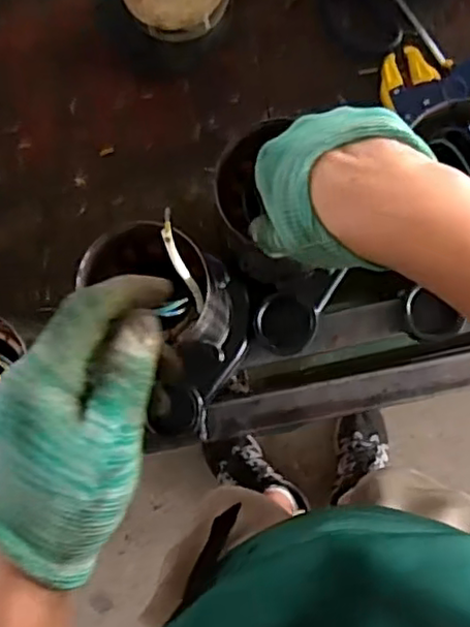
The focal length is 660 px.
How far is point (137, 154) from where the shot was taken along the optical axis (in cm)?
64.4

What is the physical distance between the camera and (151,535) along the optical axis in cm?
141.2

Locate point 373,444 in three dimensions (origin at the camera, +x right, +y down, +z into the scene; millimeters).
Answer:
(277, 263, 1291)

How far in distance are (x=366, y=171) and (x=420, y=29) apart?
0.35m

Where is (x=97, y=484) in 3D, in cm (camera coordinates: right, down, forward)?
(-6.1, 7.8, 29.8)

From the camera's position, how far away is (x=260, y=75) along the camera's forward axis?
64.0 cm

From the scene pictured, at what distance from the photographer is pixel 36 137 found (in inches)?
25.88

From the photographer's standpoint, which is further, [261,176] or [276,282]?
[276,282]

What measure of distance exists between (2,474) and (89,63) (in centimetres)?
46.6

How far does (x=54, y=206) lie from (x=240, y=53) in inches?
9.02

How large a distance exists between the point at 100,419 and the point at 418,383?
1.212 ft

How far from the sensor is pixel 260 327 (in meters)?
0.59

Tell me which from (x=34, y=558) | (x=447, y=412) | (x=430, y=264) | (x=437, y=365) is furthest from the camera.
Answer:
(x=447, y=412)

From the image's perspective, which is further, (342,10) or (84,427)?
(342,10)

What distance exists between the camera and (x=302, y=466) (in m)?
1.38

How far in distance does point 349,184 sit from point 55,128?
0.40 metres

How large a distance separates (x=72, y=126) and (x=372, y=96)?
0.942 feet

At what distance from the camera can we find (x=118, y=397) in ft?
1.01

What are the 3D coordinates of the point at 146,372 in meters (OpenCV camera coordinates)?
(-0.042, 0.029, 0.320)

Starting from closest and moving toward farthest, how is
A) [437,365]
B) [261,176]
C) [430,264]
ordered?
[430,264] → [261,176] → [437,365]

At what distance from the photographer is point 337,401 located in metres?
0.59

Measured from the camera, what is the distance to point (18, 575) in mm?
291

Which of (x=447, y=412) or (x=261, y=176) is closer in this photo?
(x=261, y=176)
